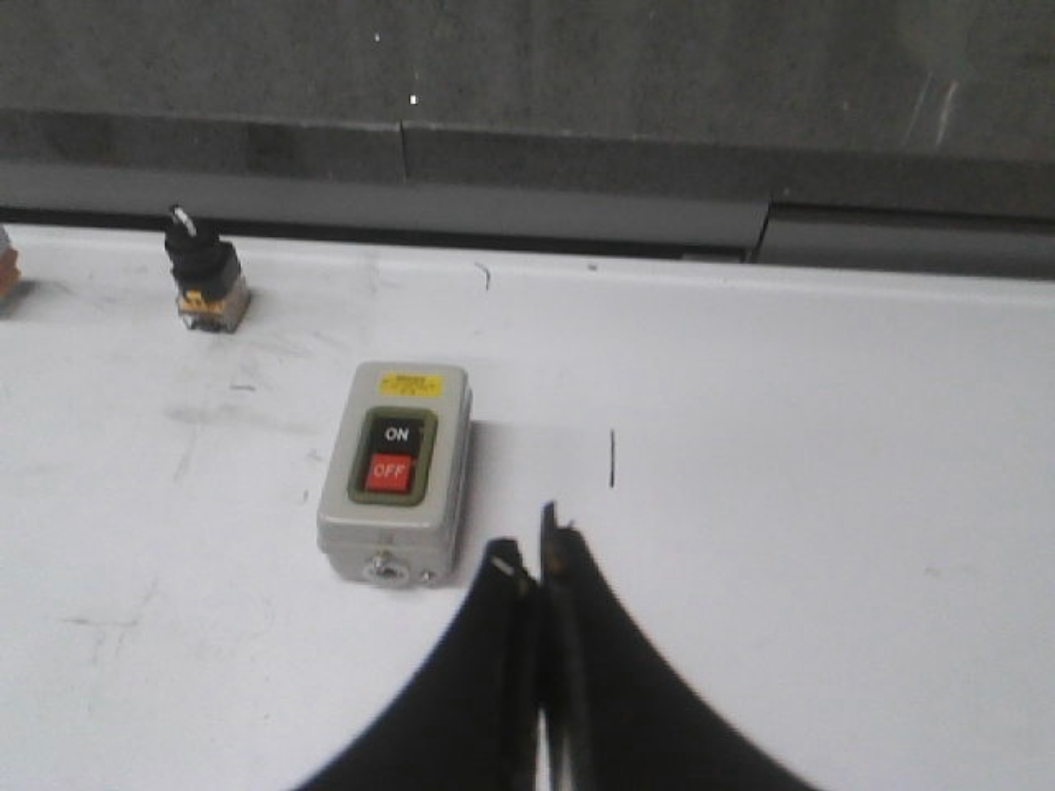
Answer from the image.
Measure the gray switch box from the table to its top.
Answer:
0.054 metres
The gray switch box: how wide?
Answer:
0.058 metres
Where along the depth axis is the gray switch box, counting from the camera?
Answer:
0.336 metres
